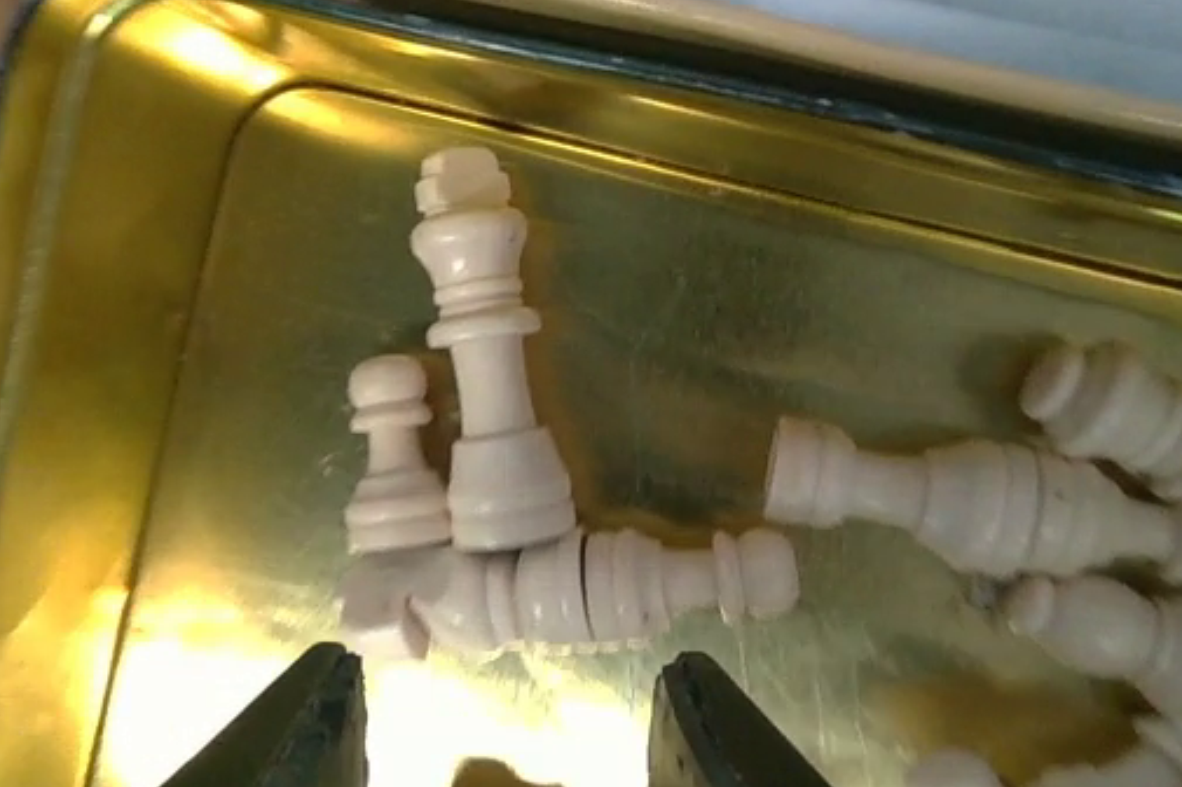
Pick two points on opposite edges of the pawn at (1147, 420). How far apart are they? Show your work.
Physical span ≈ 1.2 cm
Edge pixels: (1127, 469), (1167, 374)
Span in pixels = √((1167 − 1127)² + (469 − 374)²) = 103 px
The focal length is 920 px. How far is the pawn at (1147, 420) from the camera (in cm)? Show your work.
Distance from the camera = focal length × physical span / span in pixels = 920 × 1.2 / 103 = 10.7 cm
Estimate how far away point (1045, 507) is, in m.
0.109
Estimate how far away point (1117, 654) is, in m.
0.110
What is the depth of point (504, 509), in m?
0.123
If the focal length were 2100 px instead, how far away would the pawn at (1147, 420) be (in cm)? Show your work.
Distance from the camera = focal length × physical span / span in pixels = 2100 × 1.2 / 103 = 24.5 cm
